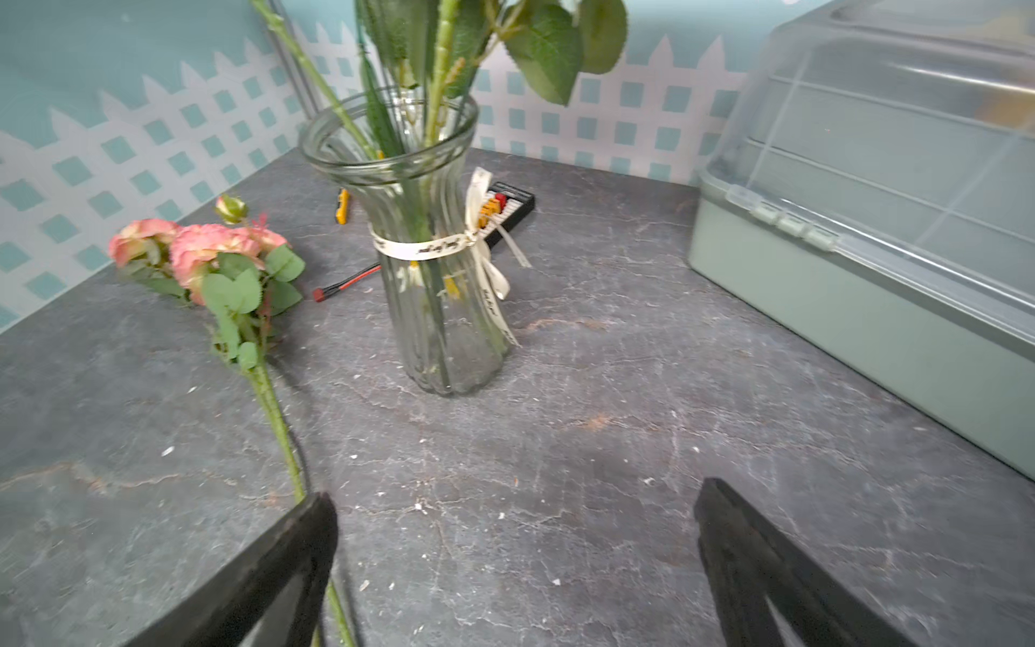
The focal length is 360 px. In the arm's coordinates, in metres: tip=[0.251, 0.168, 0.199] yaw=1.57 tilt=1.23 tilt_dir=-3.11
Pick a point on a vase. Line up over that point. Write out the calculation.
Vase: at (379, 183)
Spot straight below the gripper: (532, 620)
Gap right in the picture ~ -0.070 m
Gap up in the picture ~ 0.149 m
Picture right, in the arm's axes = (cos(yaw), sin(yaw)) = (cos(1.57), sin(1.57)) = (0.001, 1.000)
Picture up, in the arm's axes = (-sin(yaw), cos(yaw)) = (-1.000, 0.001)
Move = gap right * picture right + gap up * picture up = -0.070 * (0.001, 1.000) + 0.149 * (-1.000, 0.001) = (-0.149, -0.070) m
Goal = tip + move = (0.251, 0.168) + (-0.149, -0.070) = (0.102, 0.098) m
Distance to move = sqrt((-0.149)**2 + (-0.070)**2) = 0.165 m
Lined up before moving (within 0.02 m)? 0.165 >= 0.02, so no
